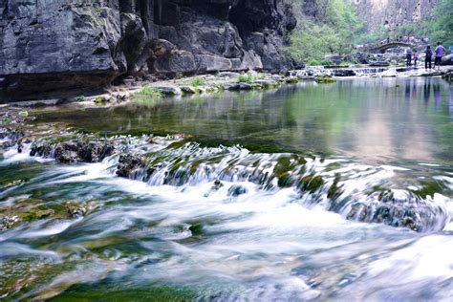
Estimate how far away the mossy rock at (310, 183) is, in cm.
622.3
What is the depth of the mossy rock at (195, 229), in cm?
569.1
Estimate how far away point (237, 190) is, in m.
6.81
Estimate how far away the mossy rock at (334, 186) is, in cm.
583.6
